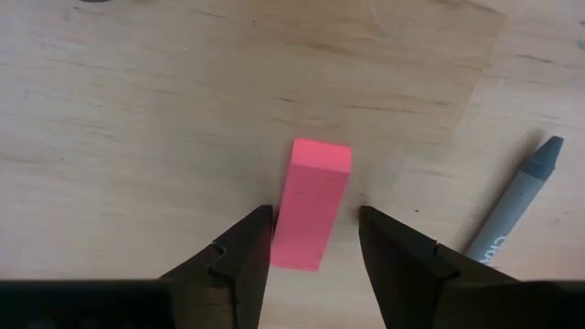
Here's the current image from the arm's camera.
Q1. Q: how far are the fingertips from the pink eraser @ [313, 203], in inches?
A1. ~0.6 in

